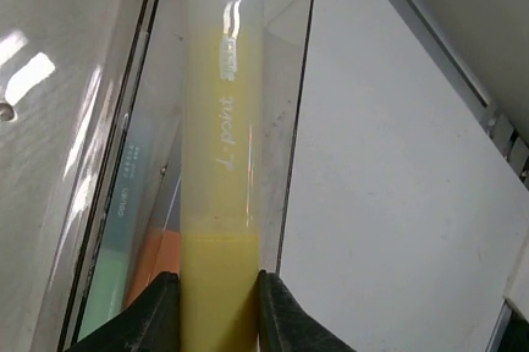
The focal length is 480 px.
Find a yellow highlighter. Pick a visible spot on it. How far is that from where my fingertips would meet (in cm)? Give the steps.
Where the fingertips would meet: at (222, 281), depth ≈ 14.9 cm
Yellow highlighter: at (222, 97), depth ≈ 13.4 cm
Forward = object depth - fingertip depth = 13.4 - 14.9 = -1.5 cm
Right of the fingertips ≈ 0.1 cm
Down from the fingertips ≈ -5.3 cm
Distance = √(forward² + right² + down²) = √((-1.5)² + 0.1² + (-5.3)²) = 5.5 cm
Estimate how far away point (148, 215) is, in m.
0.24
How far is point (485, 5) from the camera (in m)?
0.40
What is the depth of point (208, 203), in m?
0.13
